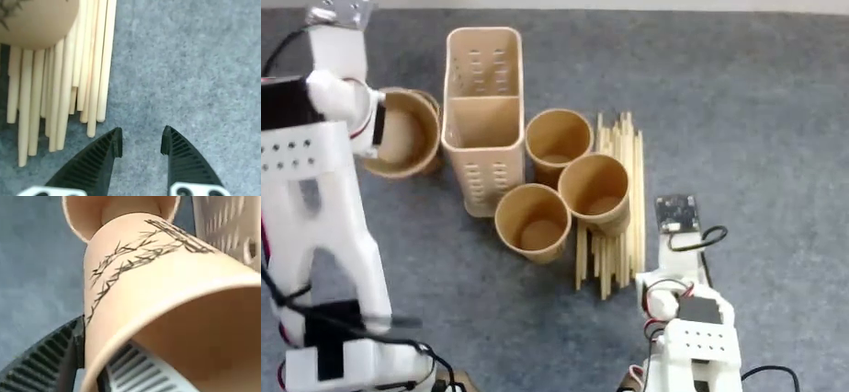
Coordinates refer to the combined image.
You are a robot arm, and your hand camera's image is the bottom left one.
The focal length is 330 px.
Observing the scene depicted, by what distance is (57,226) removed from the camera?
0.285 metres

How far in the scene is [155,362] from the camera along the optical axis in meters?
0.101

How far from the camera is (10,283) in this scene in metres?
0.291

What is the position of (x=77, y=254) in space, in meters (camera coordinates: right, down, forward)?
(-0.047, -0.035, 0.285)

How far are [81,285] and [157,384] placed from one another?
0.668 ft

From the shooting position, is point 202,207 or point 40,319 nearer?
point 202,207

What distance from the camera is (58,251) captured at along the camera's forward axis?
0.940 ft

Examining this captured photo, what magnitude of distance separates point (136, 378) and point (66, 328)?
0.042m

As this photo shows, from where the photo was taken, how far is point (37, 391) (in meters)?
0.092

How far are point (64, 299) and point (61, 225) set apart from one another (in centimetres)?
6.7

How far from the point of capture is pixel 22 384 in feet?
0.309

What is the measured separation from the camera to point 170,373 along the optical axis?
9.6 centimetres

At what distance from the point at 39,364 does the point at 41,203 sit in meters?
0.216

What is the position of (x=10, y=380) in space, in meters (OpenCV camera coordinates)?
(-0.035, 0.025, 0.094)

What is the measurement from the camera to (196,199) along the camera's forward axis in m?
0.270
